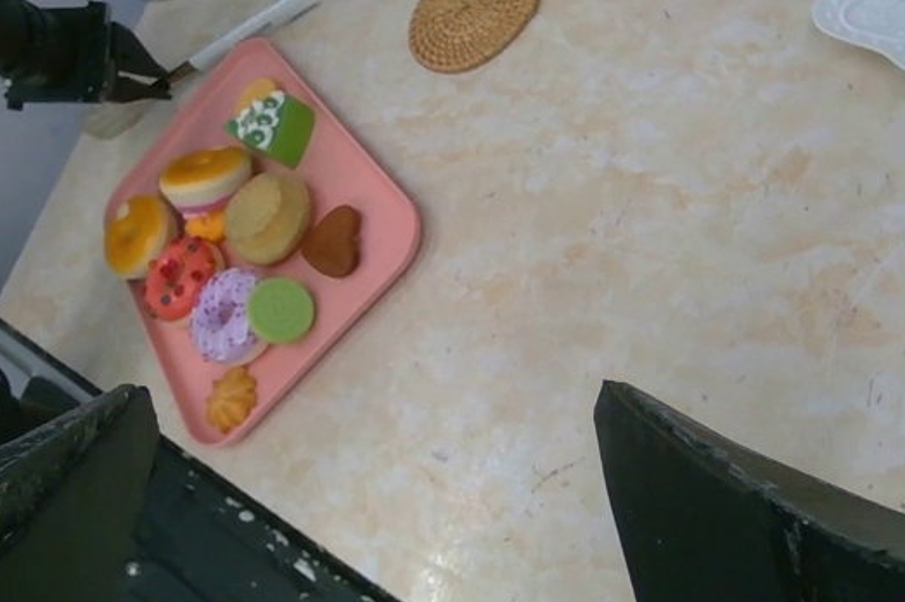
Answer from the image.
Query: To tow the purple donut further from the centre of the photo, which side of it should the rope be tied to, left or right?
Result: left
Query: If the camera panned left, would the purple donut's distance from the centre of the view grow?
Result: no
